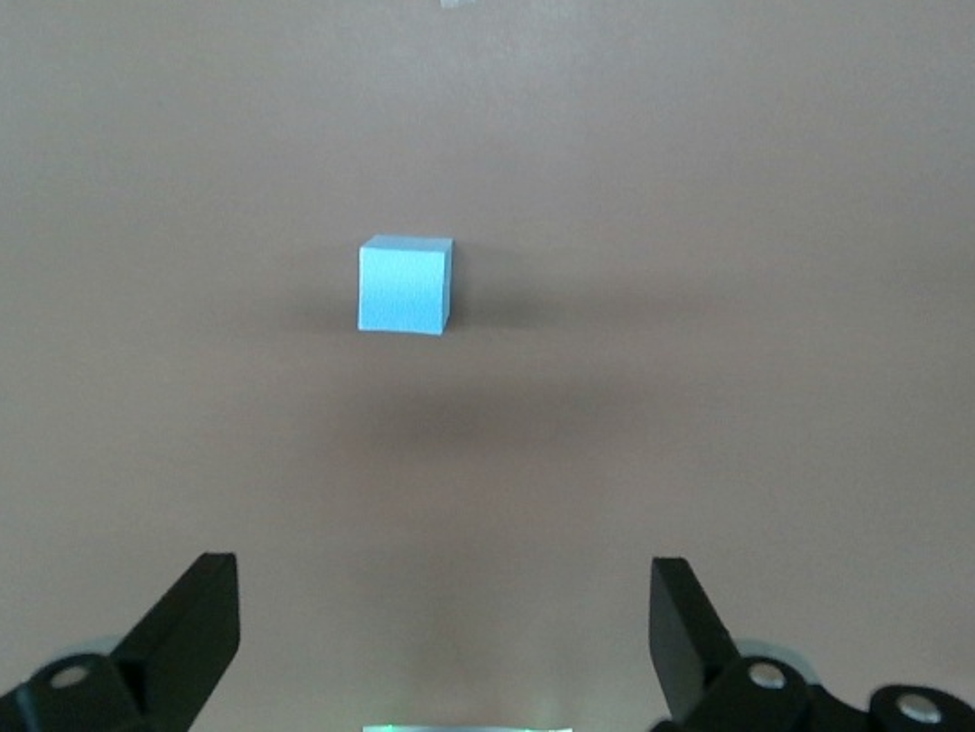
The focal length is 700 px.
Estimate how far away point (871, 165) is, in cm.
51.5
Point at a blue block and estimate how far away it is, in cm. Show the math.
Pixel: (405, 284)
Endpoints: (358, 282), (450, 287)
Span in pixels = √((450 - 358)² + (287 - 282)²) = 92 px
True span ≈ 6.2 cm
Depth = focal length × true span / span in pixels = 700 × 6.2 / 92 = 47.2 cm
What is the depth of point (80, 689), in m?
0.10
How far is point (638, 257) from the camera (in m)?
0.54
